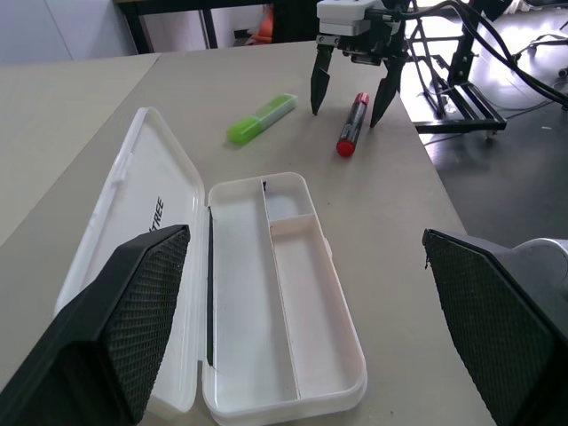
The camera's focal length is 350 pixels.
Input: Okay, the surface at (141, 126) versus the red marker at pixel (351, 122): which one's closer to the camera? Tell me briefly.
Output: The surface at (141, 126) is closest.
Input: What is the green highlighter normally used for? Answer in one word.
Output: Highlighting
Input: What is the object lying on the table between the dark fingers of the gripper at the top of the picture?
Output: It is a red and black marker.
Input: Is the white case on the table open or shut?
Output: The white case is open.
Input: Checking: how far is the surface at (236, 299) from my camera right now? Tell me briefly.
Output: Somewhere near 222 mm.
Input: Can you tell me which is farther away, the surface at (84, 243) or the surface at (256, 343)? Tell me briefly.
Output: Farther: the surface at (256, 343)
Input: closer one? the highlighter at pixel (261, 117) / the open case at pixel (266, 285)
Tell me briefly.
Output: The open case sits closer.
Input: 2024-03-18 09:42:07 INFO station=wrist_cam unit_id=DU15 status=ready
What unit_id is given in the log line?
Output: The unit_id is DU15.
